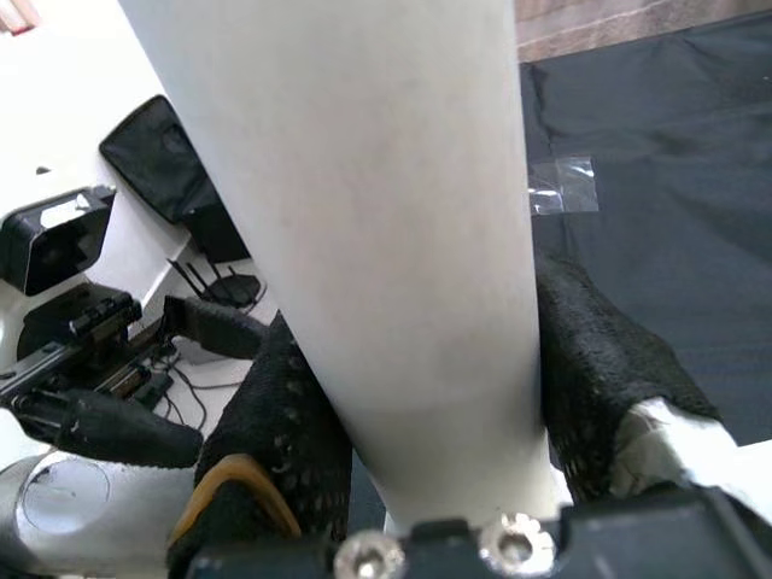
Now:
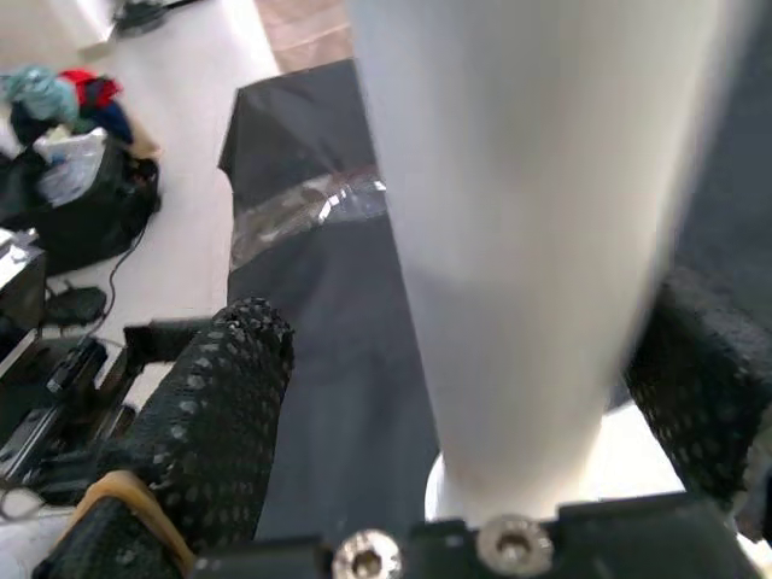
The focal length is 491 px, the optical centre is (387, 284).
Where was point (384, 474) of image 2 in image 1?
[370, 502]
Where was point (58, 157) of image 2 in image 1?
hidden
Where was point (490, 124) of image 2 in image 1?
out of view
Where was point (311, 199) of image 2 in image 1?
hidden
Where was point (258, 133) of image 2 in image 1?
hidden
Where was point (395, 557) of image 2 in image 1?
on the gripper
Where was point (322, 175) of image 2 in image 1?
hidden
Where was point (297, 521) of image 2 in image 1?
hidden
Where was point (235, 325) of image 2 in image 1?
on the gripper
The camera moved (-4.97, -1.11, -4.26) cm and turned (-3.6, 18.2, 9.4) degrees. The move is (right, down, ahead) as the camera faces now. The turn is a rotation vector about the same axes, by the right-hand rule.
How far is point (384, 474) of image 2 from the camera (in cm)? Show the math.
Same point in image 1: (370, 502)
Lens distortion: small
Corrected for the turn = (370, 502) rotated by (3.6, -18.2, -9.4) degrees = (245, 489)
Shift in x = 245 - 384 = -139 px
Pixels from centre = 245 - 387 = -142 px
Depth = (focal length × move right - pixels from centre × move ahead) / shift = (491 × (-4.97) - (-142) × (-4.26)) / (-139) = (-2440.27 - 604.92) / (-139) = -3045.19 / (-139) = 21.9 cm
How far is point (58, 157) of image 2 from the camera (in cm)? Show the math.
Same point in image 1: hidden, so can't triangulate
Depth by eye ≈ 134.1 cm
